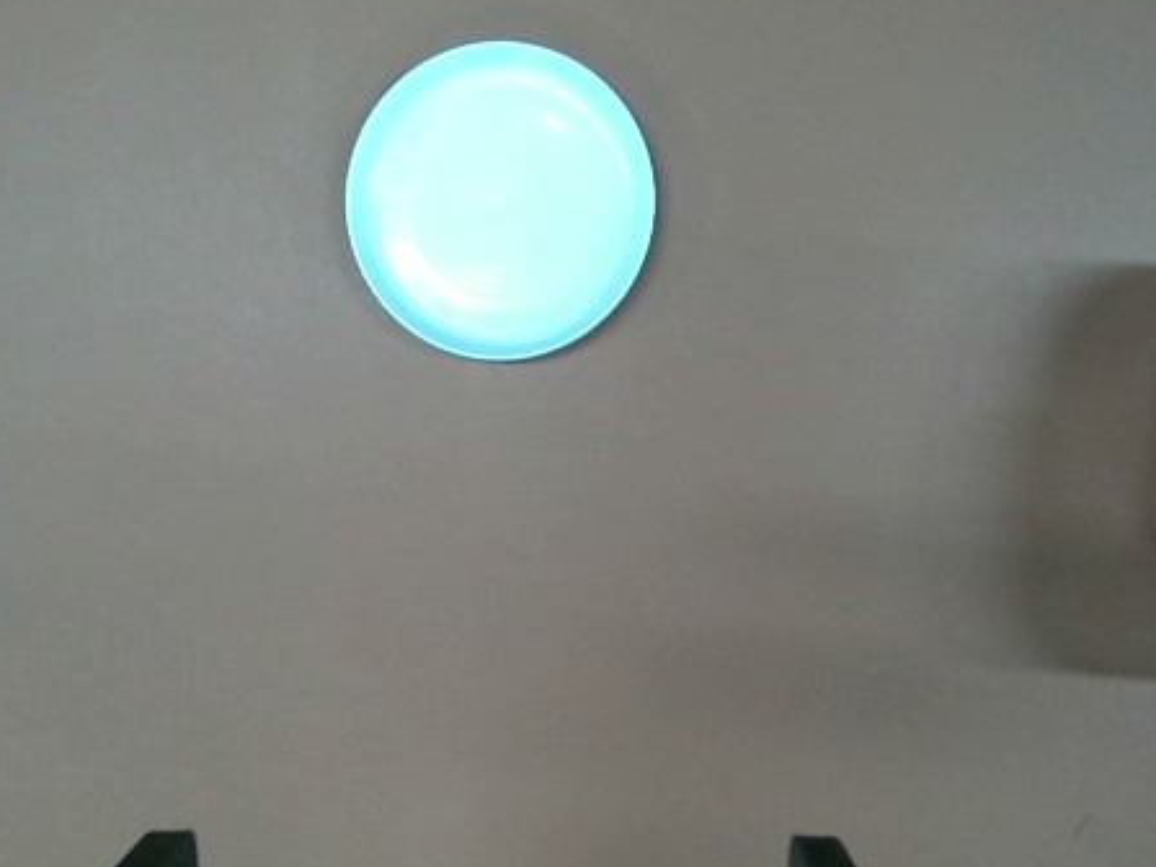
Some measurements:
| the light blue plate located at (499, 179) width estimate | 18.4 cm. |
